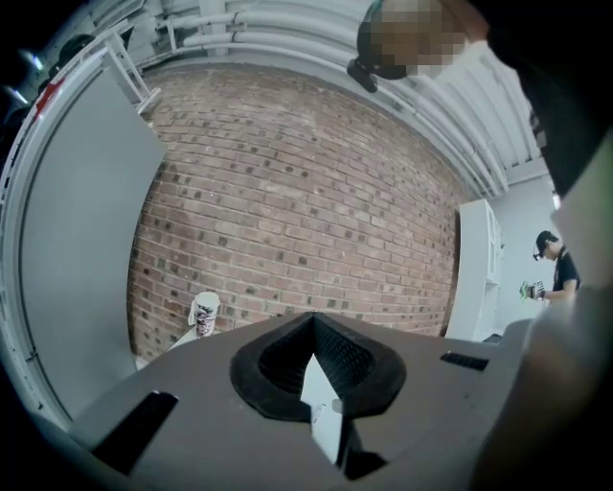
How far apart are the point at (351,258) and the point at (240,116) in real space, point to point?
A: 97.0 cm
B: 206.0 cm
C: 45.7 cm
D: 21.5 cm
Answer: A
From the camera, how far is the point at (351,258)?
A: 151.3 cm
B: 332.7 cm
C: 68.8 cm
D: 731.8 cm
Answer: C
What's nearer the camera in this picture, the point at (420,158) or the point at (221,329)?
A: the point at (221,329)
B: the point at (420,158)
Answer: A
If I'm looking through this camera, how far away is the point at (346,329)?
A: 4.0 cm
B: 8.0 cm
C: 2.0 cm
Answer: B
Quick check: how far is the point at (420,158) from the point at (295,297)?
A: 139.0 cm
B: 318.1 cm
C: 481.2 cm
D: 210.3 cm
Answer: A
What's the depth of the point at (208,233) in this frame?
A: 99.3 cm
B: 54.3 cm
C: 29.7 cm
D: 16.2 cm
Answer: B
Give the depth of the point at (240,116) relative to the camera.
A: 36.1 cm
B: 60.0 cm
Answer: B
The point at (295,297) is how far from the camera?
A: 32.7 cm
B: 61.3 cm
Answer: B
